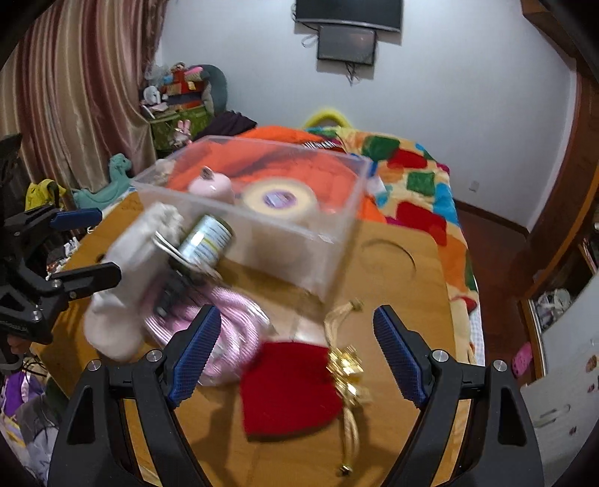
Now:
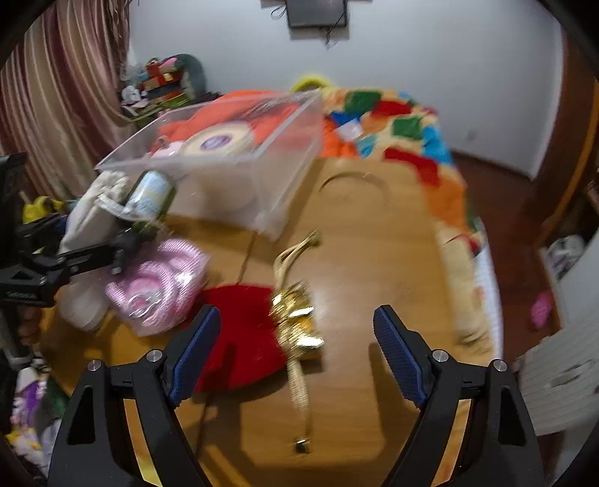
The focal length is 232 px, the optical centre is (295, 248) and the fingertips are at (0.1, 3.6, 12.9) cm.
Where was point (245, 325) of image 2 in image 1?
[307, 379]
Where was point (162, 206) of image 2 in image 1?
[219, 256]
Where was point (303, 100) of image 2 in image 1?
[356, 167]
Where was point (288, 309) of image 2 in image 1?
[343, 367]
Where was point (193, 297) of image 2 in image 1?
[256, 352]
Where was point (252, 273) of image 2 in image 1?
[303, 330]
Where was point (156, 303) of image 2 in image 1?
[218, 354]
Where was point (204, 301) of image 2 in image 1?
[263, 354]
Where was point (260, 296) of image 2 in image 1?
[320, 354]
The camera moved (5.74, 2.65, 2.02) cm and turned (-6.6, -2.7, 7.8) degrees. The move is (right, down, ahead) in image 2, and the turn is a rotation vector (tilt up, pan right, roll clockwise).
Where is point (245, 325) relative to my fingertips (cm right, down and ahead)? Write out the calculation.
In image 1: (307, 379)
Lens distortion: too large to triangulate
Estimated depth ≈ 13.1 cm
Right of the camera ≈ -3.0 cm
Down from the camera ≈ 4.6 cm
From the fingertips = (right, down, depth) - fingertips = (-3.0, 4.6, 13.1) - (0.1, 3.6, 12.9) = (-3.1, 1.0, 0.2) cm
Would the fingertips close on that exact spot? maybe
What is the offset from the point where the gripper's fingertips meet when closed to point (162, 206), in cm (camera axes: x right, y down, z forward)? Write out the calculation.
In image 1: (219, 256)
Lens distortion: too large to triangulate
Estimated depth ≈ 16.9 cm
Right of the camera ≈ -11.1 cm
Down from the camera ≈ -3.5 cm
From the fingertips = (right, down, depth) - fingertips = (-11.1, -3.5, 16.9) - (0.1, 3.6, 12.9) = (-11.2, -7.1, 4.0) cm
Would the fingertips close on that exact spot? no
